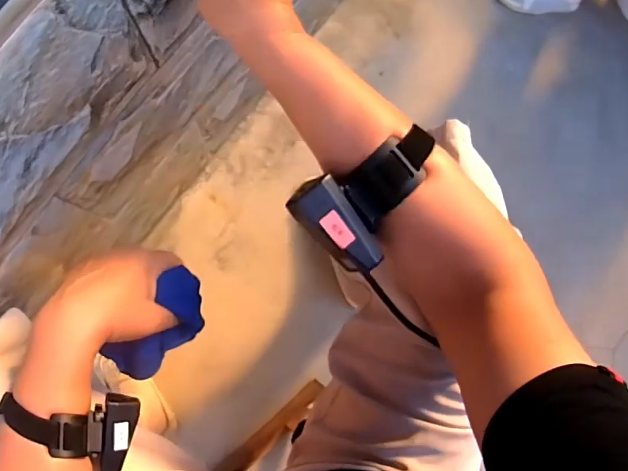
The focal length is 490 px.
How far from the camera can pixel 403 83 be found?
893 mm

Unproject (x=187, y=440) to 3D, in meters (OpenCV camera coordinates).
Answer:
(-0.203, 0.356, 0.773)

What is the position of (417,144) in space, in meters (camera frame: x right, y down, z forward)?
(0.071, -0.059, 0.318)

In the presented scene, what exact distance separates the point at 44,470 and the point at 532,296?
0.364 meters

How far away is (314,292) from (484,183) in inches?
19.58

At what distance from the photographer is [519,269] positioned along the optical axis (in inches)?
12.00

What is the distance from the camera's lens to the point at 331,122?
0.307 m

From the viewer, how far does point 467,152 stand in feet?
1.293

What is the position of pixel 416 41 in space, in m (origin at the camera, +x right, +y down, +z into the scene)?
(0.222, -0.373, 0.903)

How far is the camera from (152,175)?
618 millimetres

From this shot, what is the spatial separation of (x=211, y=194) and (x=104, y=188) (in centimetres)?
30.9

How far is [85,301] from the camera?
1.120 ft

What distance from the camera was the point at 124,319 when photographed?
36.2cm

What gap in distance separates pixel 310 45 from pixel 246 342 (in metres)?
0.613

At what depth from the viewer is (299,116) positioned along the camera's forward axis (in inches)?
12.52

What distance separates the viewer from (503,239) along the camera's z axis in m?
0.313
